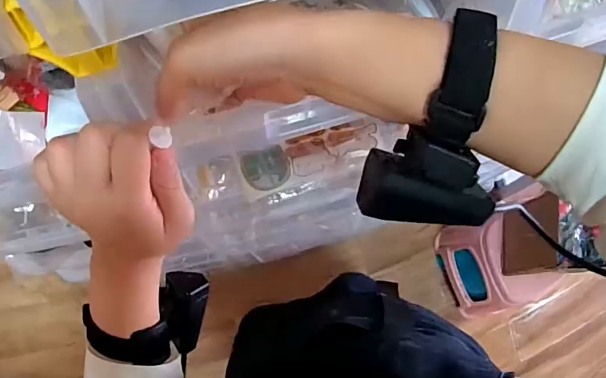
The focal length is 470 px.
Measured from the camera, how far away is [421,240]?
1.360 m

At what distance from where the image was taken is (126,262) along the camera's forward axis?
0.279 metres

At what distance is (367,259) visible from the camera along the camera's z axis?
138.7 cm

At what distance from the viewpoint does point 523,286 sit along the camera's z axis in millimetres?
1157

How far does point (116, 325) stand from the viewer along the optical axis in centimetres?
30.2

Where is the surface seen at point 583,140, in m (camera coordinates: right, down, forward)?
(0.130, -0.015, 0.190)

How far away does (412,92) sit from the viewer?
8.57 inches

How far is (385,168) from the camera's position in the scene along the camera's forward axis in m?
0.227

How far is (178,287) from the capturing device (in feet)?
1.177

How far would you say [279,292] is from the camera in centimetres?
144.8
